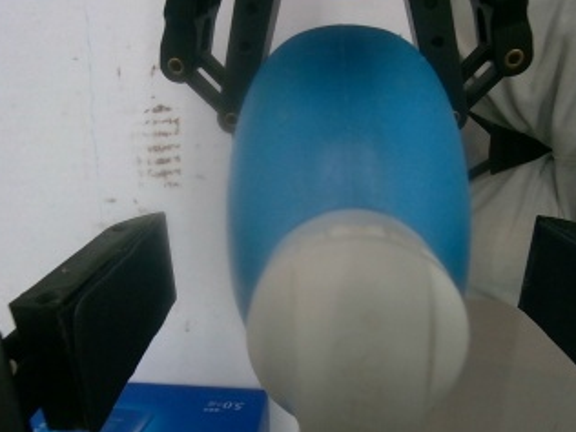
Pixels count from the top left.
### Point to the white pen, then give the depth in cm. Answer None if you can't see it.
None

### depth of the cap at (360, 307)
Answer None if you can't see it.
I'd estimate 6.1 cm.

